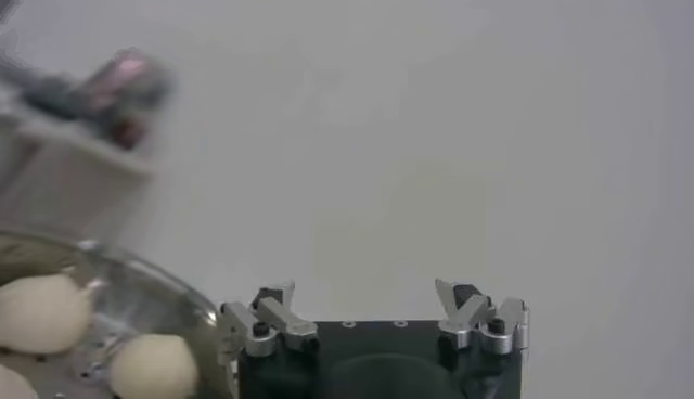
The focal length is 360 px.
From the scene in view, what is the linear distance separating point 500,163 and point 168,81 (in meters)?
0.994

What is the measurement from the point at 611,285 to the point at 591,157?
0.188 metres

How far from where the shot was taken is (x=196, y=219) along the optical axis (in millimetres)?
824

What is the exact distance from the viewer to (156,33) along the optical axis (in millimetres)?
1126

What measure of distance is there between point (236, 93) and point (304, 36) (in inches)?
8.91

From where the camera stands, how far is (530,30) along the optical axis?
2.108 feet

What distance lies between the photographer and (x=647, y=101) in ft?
1.775

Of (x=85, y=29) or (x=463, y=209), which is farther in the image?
(x=85, y=29)

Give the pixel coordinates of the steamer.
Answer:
[163,287]

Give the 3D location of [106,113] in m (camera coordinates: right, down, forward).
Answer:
(-0.697, -0.266, 1.015)

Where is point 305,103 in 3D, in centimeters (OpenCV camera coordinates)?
(-10.0, -23.2, 80.7)

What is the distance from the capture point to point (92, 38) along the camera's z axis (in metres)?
1.128

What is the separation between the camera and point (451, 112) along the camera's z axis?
642mm

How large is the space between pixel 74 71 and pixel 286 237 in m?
0.990

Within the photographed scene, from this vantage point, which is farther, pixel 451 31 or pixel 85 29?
pixel 85 29

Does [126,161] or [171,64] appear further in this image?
[171,64]

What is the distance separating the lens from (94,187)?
1.055 m

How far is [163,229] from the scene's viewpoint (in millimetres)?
863
